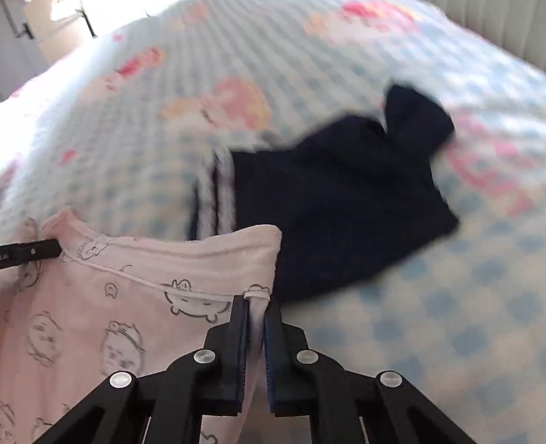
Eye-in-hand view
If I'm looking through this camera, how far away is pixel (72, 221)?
about 20.2 cm
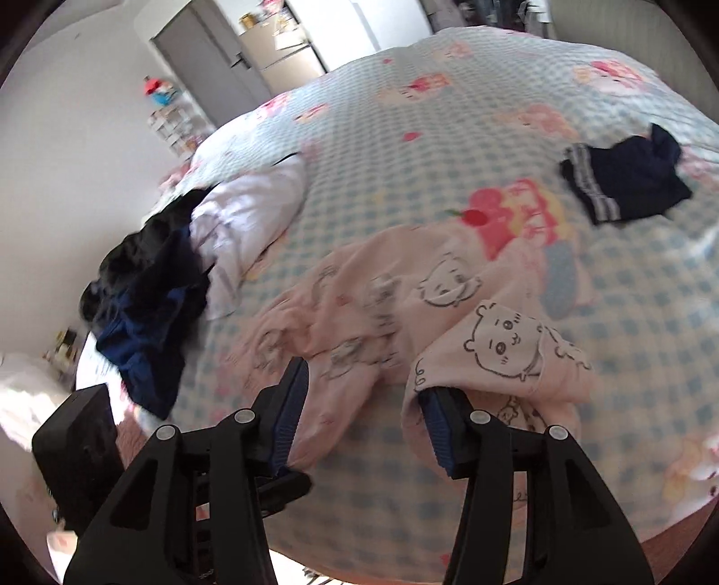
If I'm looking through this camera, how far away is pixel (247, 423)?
about 7.0 cm
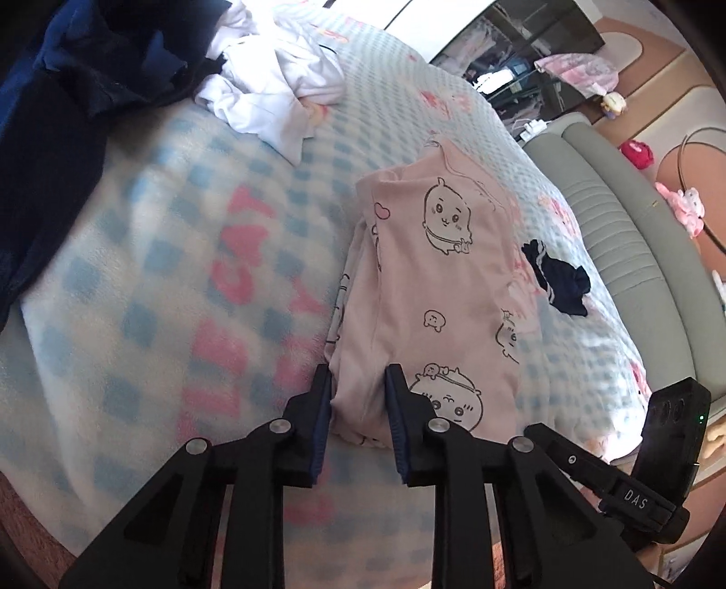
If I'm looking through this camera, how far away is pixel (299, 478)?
about 6.4 cm
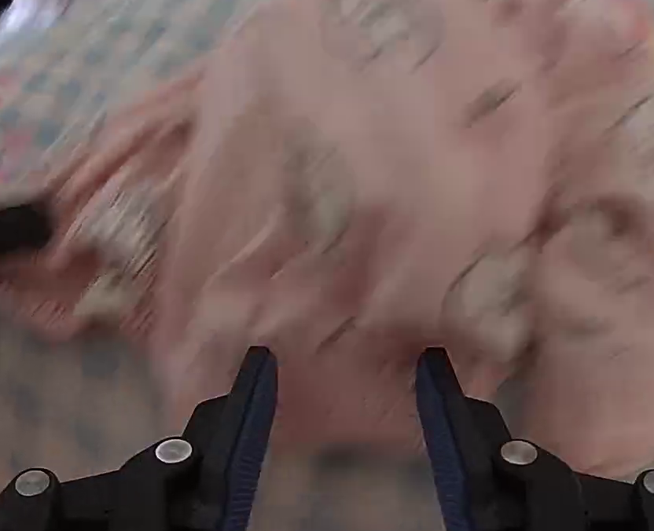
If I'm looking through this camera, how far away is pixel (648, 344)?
about 11.0 cm
